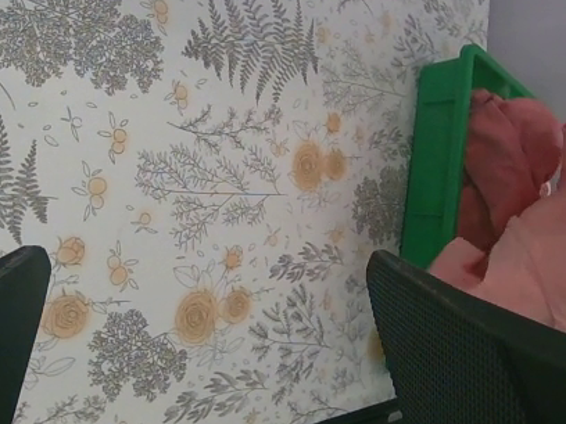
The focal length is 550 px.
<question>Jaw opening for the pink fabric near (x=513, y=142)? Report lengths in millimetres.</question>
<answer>about 84 mm</answer>
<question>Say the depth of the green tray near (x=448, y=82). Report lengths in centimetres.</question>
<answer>about 57.7 cm</answer>
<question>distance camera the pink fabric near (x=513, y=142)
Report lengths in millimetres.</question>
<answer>about 550 mm</answer>
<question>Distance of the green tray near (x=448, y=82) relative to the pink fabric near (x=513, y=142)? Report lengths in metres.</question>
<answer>about 0.090 m</answer>
